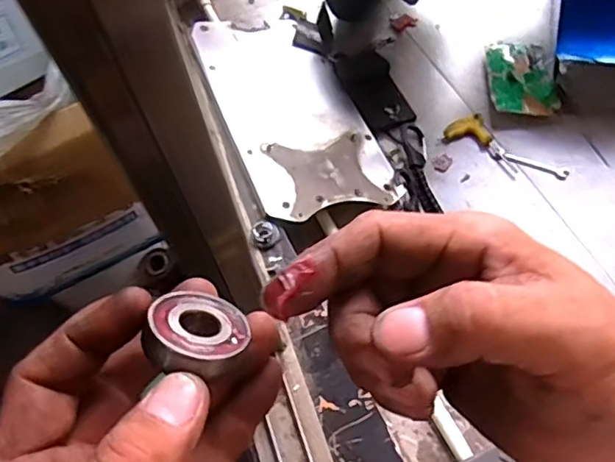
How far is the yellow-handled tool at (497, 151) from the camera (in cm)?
91.9
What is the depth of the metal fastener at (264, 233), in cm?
79.1
